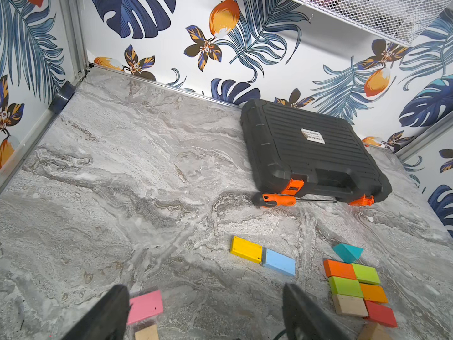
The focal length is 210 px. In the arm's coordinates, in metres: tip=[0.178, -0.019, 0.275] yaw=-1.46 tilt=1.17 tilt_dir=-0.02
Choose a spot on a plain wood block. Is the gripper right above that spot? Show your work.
Plain wood block: at (147, 337)
Going straight down, the gripper lands at: (152, 339)
Offset right in the image ≈ -0.007 m
Offset up in the image ≈ 0.002 m
Image right, in the arm's axes = (cos(yaw), sin(yaw)) = (cos(-1.46), sin(-1.46)) = (0.111, -0.994)
Image up, in the arm's axes = (-sin(yaw), cos(yaw)) = (0.994, 0.111)
Move = offset right × image right + offset up × image up = -0.007 × (0.111, -0.994) + 0.002 × (0.994, 0.111) = (0.001, 0.007) m
Goal = tip + move = (0.178, -0.019) + (0.001, 0.007) = (0.179, -0.012) m
Distance to move = √(0.001² + 0.007²) = 0.007 m
Lined up (within 0.02 m)? 0.007 < 0.02, so yes
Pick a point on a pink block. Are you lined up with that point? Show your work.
Pink block: at (147, 304)
Going straight down, the gripper lands at: (152, 339)
Offset right in the image ≈ -0.014 m
Offset up in the image ≈ 0.039 m
Image right, in the arm's axes = (cos(yaw), sin(yaw)) = (cos(-1.46), sin(-1.46)) = (0.111, -0.994)
Image up, in the arm's axes = (-sin(yaw), cos(yaw)) = (0.994, 0.111)
Move = offset right × image right + offset up × image up = -0.014 × (0.111, -0.994) + 0.039 × (0.994, 0.111) = (0.037, 0.018) m
Goal = tip + move = (0.178, -0.019) + (0.037, 0.018) = (0.215, -0.001) m
Distance to move = √(0.037² + 0.018²) = 0.041 m
Lined up (within 0.02 m)? 0.041 ≥ 0.02, so no
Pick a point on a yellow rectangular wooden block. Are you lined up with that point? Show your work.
Yellow rectangular wooden block: at (245, 248)
Going straight down, the gripper lands at: (152, 339)
Offset right in the image ≈ 0.154 m
Offset up in the image ≈ 0.133 m
Image right, in the arm's axes = (cos(yaw), sin(yaw)) = (cos(-1.46), sin(-1.46)) = (0.111, -0.994)
Image up, in the arm's axes = (-sin(yaw), cos(yaw)) = (0.994, 0.111)
Move = offset right × image right + offset up × image up = 0.154 × (0.111, -0.994) + 0.133 × (0.994, 0.111) = (0.149, -0.138) m
Goal = tip + move = (0.178, -0.019) + (0.149, -0.138) = (0.327, -0.157) m
Distance to move = √(0.149² + (-0.138)²) = 0.203 m
Lined up (within 0.02 m)? 0.203 ≥ 0.02, so no
